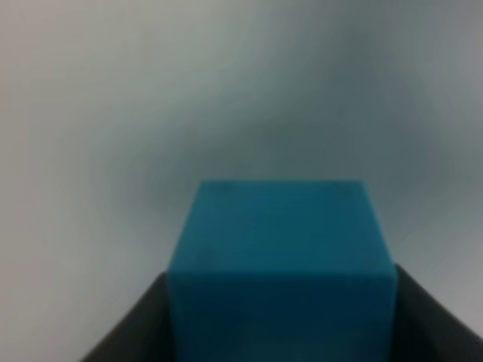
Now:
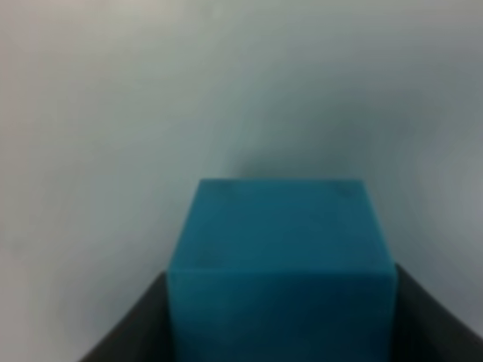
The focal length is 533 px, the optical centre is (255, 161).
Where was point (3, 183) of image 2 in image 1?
[154, 66]
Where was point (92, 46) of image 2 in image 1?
out of view
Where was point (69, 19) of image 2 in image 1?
out of view
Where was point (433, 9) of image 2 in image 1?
out of view
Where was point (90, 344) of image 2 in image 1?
on the gripper
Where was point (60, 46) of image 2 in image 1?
out of view
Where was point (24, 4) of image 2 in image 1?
out of view
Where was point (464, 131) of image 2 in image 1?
out of view
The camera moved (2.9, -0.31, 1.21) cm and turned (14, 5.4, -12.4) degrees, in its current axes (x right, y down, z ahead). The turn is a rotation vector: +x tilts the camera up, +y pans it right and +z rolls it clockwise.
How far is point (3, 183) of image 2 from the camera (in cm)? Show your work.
Match in image 1: (154, 66)
Lens distortion: small
Without the rotation = (154, 66) rotated by (-14, -5.4, 12.4) degrees = (112, 171)
Parallax in x = 112 - 3 = 109 px
Pixels from centre = 112 - 255 = -143 px
Depth = (focal length * move right - pixels from centre * move ahead) / parallax = (533 * 2.9 - (-143) * 1.21) / 109 = (1545.7 - (-173.03)) / 109 = 1718.73 / 109 = 15.8 cm
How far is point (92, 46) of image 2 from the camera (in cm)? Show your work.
Match in image 1: out of view, so can't triangulate
Depth ≈ 15.7 cm
